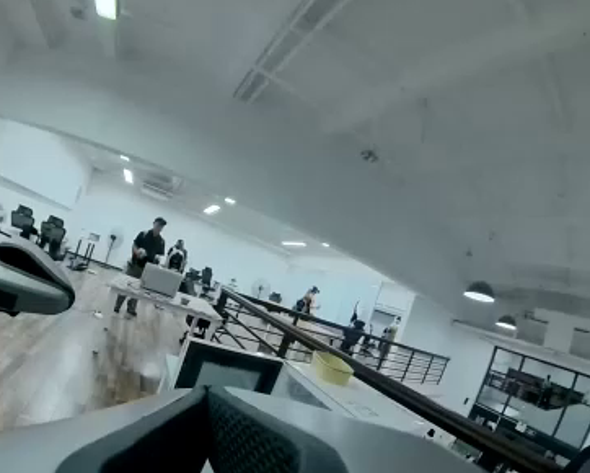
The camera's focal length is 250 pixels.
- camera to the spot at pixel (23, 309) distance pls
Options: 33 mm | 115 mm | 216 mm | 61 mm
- 115 mm
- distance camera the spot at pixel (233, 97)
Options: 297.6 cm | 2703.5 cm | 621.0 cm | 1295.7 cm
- 297.6 cm
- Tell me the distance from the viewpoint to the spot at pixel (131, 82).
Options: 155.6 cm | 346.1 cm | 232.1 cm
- 232.1 cm
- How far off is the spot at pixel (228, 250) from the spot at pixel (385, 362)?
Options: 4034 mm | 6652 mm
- 4034 mm
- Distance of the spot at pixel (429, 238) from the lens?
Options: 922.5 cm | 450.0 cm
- 450.0 cm
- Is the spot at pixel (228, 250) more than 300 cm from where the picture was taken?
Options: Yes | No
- Yes
